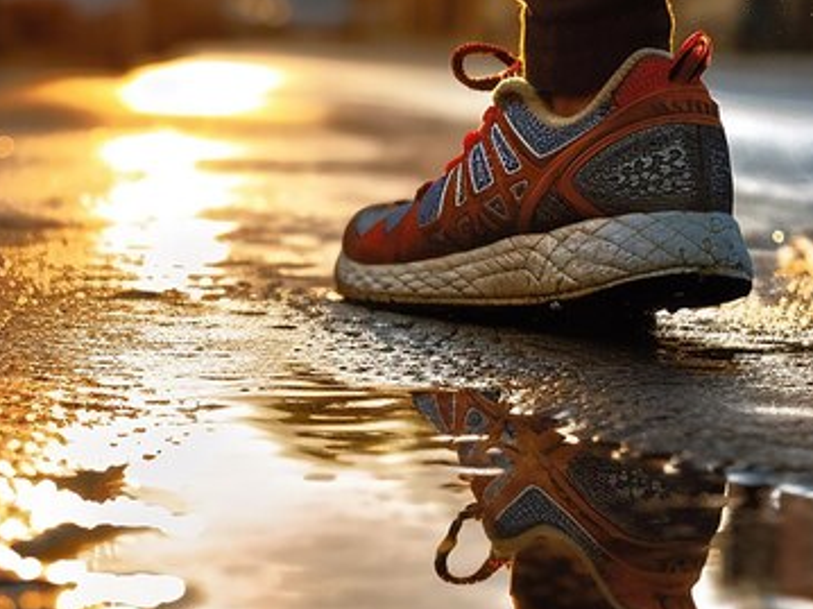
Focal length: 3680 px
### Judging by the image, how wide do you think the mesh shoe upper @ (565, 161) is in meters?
Something like 0.11 meters.

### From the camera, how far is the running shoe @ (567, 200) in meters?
Maybe 2.38 meters.

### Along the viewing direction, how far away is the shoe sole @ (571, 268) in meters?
Maybe 2.36 meters.

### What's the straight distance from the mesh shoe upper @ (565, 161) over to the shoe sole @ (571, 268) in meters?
0.08 meters or so.

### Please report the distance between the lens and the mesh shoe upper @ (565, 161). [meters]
2.39 meters.

